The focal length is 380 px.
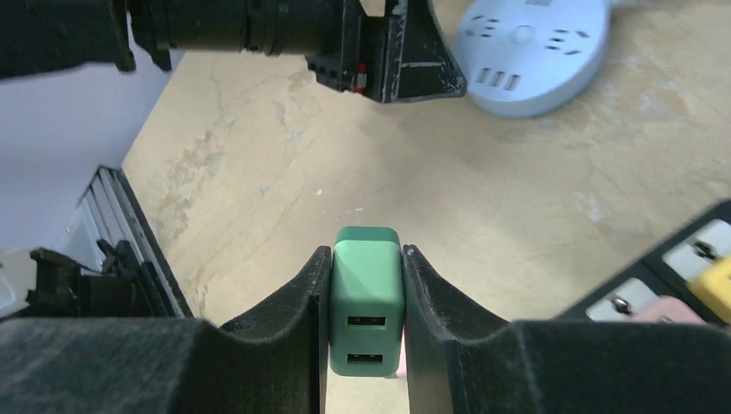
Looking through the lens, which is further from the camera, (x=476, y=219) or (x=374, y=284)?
(x=476, y=219)

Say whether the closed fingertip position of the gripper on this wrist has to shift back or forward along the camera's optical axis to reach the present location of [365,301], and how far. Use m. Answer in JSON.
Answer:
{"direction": "back", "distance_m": 0.027}

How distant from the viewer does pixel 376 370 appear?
0.441 feet

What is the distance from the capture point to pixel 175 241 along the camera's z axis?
508 mm

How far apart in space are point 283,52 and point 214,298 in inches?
12.37

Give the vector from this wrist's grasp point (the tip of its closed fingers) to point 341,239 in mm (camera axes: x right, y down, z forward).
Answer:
(-10, -5, -5)

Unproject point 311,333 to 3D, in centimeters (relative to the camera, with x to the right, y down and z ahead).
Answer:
(-1.4, 2.7, 8.5)

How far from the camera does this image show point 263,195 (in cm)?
43.1

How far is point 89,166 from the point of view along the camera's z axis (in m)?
0.654

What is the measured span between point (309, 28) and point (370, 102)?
14.8cm

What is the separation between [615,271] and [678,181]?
67mm

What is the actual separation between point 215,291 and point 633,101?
44.4 cm

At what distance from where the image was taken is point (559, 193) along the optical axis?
265 millimetres

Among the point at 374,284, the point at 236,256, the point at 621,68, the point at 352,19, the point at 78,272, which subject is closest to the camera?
the point at 374,284

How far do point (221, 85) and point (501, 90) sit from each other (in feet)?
1.334

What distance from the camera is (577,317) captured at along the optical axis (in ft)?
0.711

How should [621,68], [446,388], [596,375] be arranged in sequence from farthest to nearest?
1. [621,68]
2. [446,388]
3. [596,375]

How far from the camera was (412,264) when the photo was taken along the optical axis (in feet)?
0.386

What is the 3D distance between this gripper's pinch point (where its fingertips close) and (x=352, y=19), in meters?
0.158

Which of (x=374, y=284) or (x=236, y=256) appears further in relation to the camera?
(x=236, y=256)

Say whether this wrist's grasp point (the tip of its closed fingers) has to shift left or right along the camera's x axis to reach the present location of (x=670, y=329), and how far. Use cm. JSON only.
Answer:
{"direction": "right", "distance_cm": 2.9}

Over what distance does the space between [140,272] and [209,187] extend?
0.167 m

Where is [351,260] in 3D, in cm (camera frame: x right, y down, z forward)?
(-0.8, 1.7, 13.5)

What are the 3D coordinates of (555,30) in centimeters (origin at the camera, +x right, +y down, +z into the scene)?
(12.8, -12.8, 26.0)

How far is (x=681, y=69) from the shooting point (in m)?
0.240

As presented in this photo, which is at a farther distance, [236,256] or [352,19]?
[236,256]

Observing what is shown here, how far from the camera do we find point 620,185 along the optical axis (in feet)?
0.805
